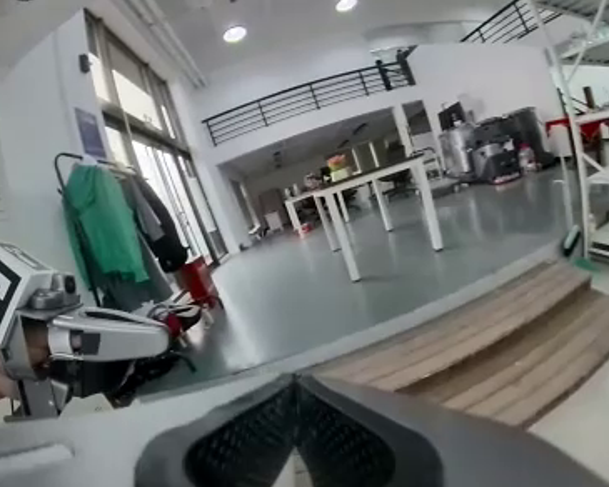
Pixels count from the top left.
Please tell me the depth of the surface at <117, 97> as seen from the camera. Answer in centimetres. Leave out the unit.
250.2
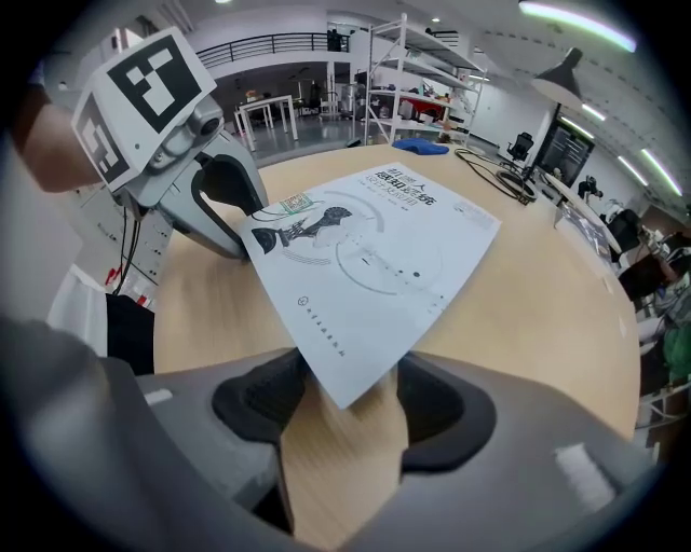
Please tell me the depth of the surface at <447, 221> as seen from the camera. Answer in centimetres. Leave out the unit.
18.0
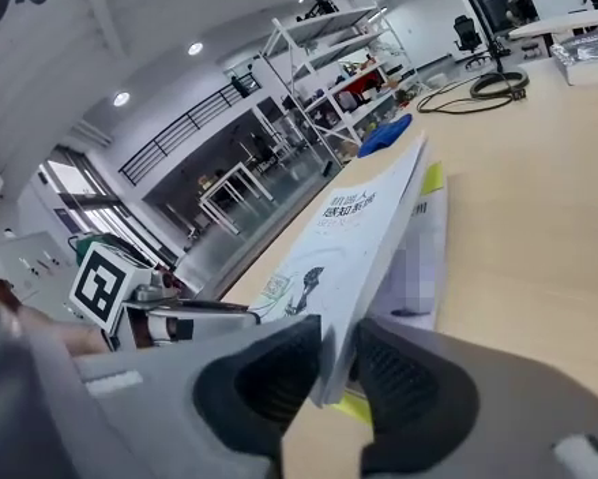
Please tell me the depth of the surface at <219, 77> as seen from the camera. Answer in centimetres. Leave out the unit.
626.2
